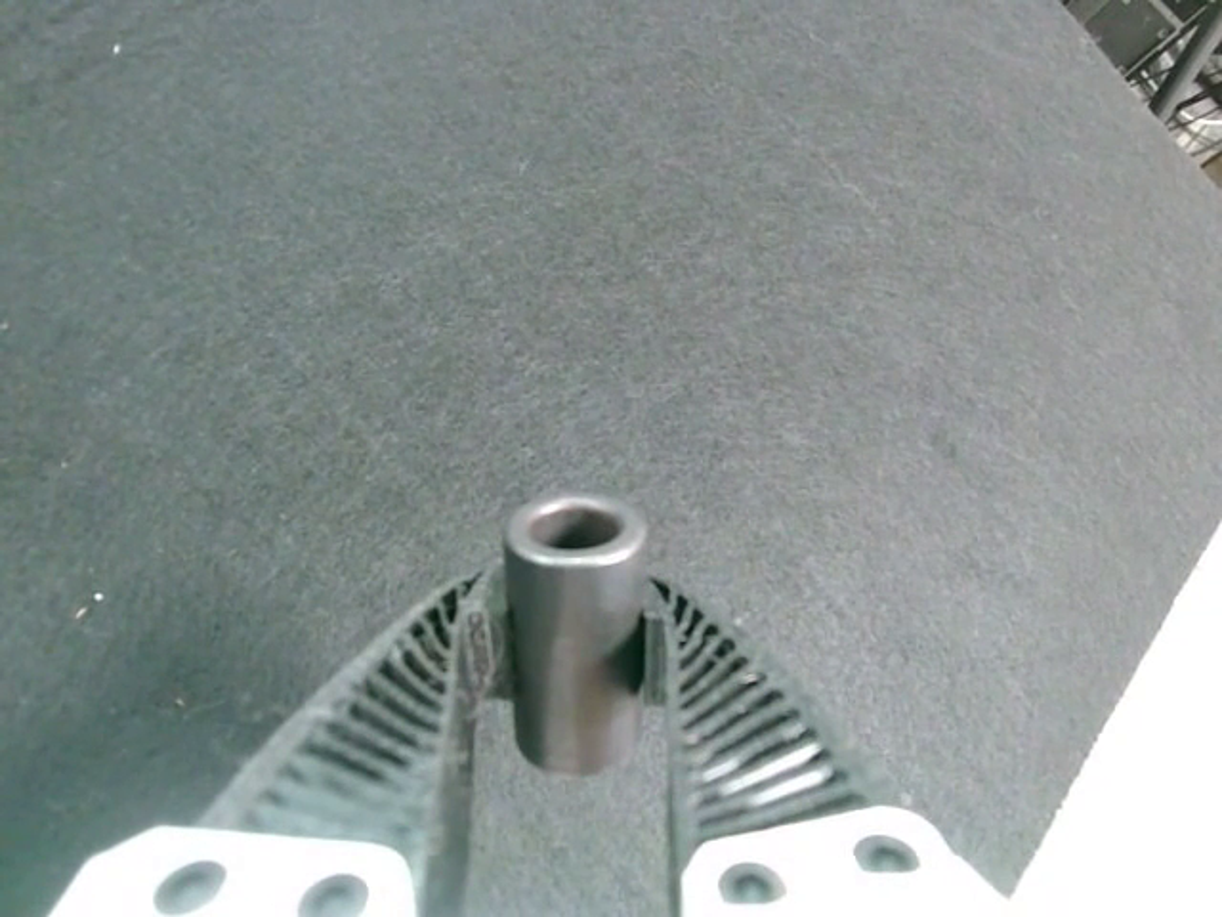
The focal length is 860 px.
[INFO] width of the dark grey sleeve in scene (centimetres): 2
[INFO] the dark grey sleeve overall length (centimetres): 4
